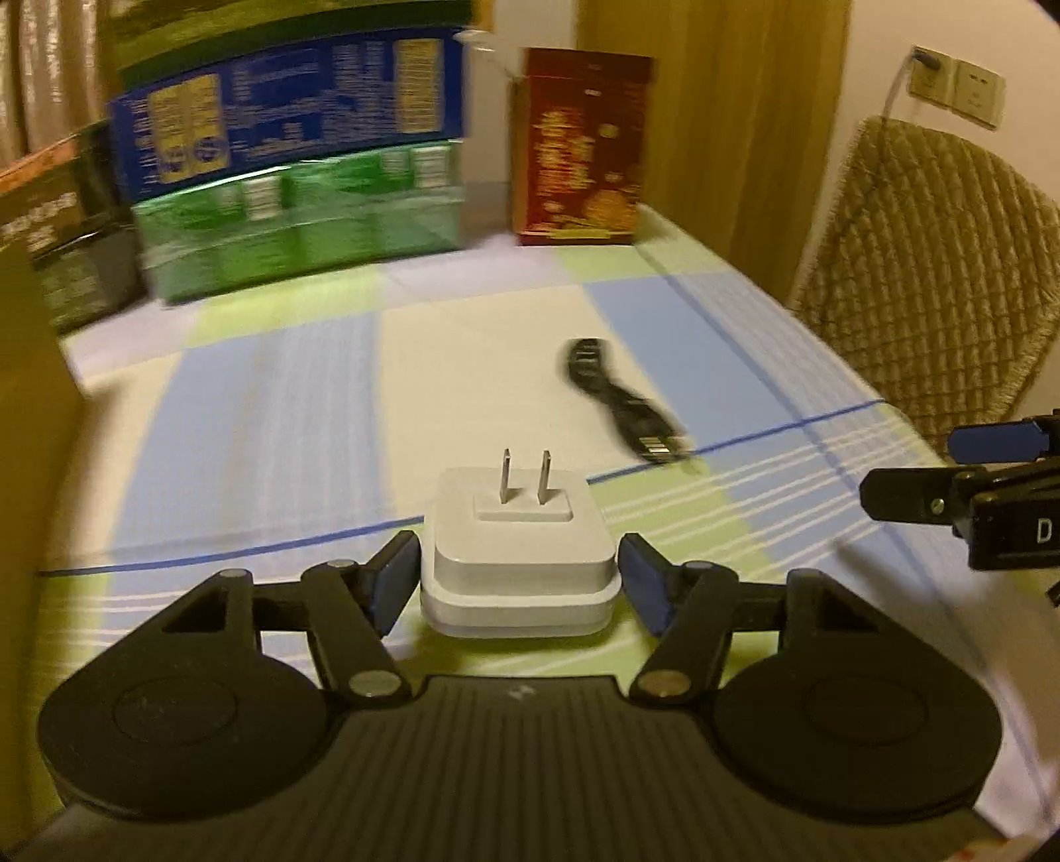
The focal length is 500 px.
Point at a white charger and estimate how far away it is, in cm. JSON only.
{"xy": [517, 552], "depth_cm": 12.7}
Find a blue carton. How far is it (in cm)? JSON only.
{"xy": [388, 88], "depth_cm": 28.0}
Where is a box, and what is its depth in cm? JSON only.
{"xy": [580, 106], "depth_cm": 30.3}
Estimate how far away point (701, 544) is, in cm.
18.8
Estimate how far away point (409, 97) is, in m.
0.29
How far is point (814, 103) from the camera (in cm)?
57.0
